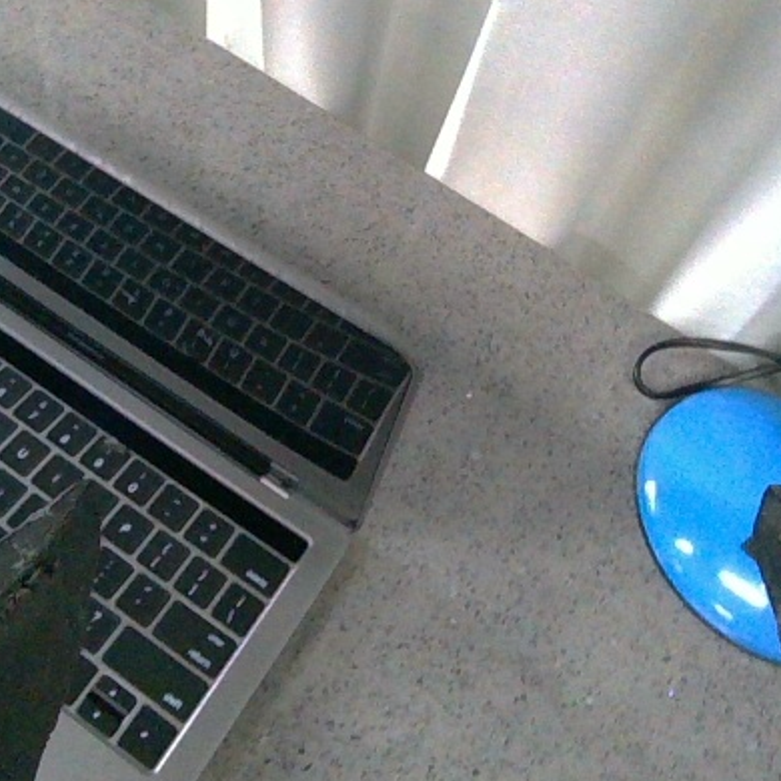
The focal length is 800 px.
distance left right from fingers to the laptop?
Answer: Left: 17.1 centimetres
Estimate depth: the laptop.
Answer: 37.8 centimetres
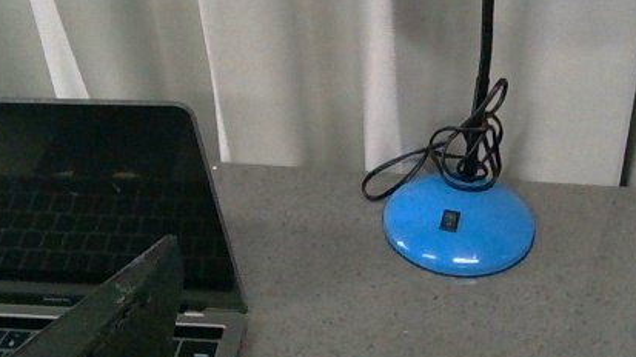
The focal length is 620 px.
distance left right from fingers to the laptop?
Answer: Left: 27.3 centimetres
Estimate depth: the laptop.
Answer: 44.9 centimetres
